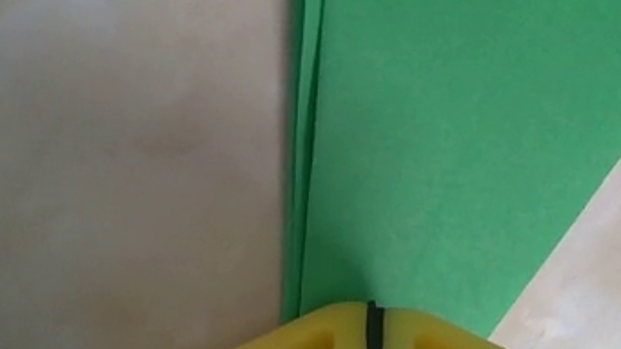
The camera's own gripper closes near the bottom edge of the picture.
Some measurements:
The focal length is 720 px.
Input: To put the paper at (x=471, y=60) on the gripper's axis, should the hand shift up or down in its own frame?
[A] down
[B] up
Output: [B] up
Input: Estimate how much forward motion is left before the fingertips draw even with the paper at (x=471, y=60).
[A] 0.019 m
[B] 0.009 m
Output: [A] 0.019 m
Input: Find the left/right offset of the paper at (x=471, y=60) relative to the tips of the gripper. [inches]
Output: 0.5 in to the right
